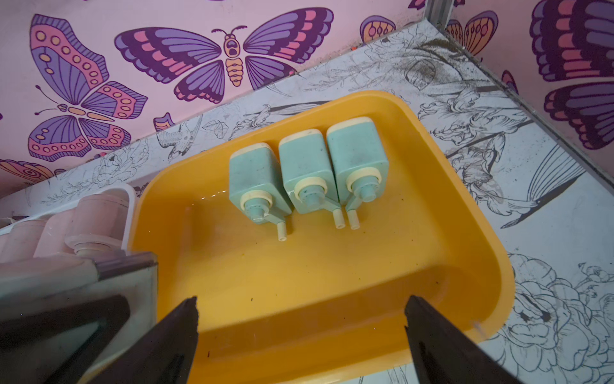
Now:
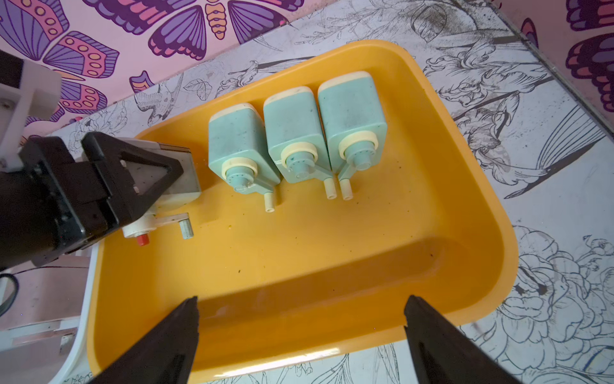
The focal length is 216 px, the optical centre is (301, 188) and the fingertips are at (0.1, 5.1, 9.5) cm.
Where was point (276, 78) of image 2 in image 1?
[290, 122]
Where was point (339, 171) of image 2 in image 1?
[346, 202]
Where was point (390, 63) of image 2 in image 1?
[388, 110]
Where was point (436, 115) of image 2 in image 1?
[431, 154]
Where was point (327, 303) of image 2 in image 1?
[337, 331]
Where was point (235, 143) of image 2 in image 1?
[254, 177]
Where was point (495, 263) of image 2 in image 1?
[494, 287]
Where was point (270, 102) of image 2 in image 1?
[285, 142]
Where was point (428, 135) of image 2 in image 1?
[425, 171]
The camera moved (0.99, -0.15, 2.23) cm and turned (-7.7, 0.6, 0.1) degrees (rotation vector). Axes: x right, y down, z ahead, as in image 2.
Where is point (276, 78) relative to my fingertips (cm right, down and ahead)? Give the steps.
Match in image 1: (290, 122)
Lens distortion: small, but non-square pixels can throw off triangulation
Depth: about 24.2 cm
Right of the camera: about -2.8 cm
Down from the camera: about -11.4 cm
Offset = (right, down, depth) - fingertips = (-2.8, -11.4, 24.2) - (0.1, 5.1, 9.5) = (-2.9, -16.5, 14.7) cm
Would the fingertips close on that exact spot? no
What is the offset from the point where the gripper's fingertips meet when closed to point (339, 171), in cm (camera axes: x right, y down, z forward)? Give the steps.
Match in image 1: (346, 202)
Lens distortion: small
With the camera's turn undone = (346, 202) rotated by (7.7, -0.6, -0.1) degrees = (344, 173)
Disparity in x = 344 - 339 = 5 px, too small to triangulate
Depth: about 23.7 cm
Right of the camera = (x - centre x) * depth / focal length = (339 - 301) * 23.7 / 216 = 4.2 cm
Down from the camera = (y - centre y) * depth / focal length = (171 - 188) * 23.7 / 216 = -1.9 cm
Offset = (right, down, depth) - fingertips = (4.2, -1.9, 23.7) - (0.1, 5.1, 9.5) = (4.1, -7.0, 14.2) cm
Would the fingertips close on that exact spot? no
